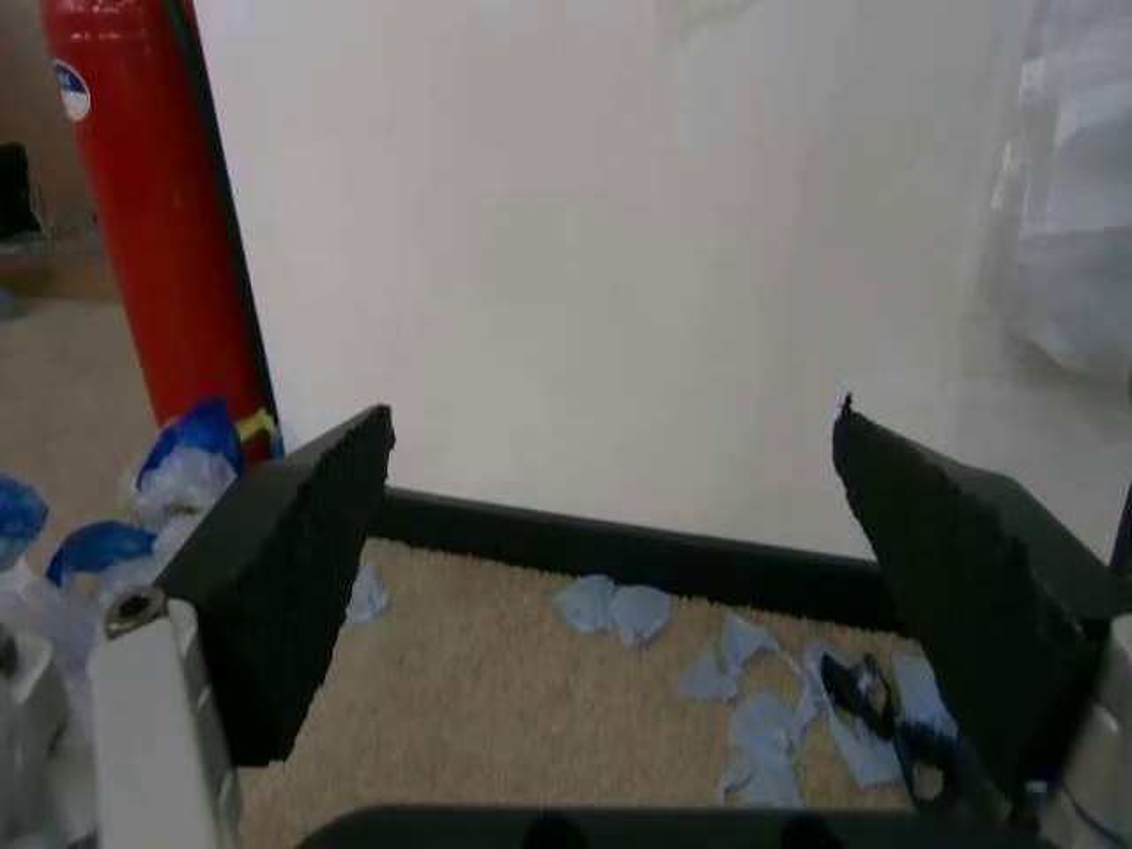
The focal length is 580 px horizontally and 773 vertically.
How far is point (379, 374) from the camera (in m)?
0.562
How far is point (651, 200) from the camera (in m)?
0.440
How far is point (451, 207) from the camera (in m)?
0.487
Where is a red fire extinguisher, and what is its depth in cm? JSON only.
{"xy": [138, 110], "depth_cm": 51.1}
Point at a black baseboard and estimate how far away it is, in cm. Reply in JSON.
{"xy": [810, 584], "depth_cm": 49.1}
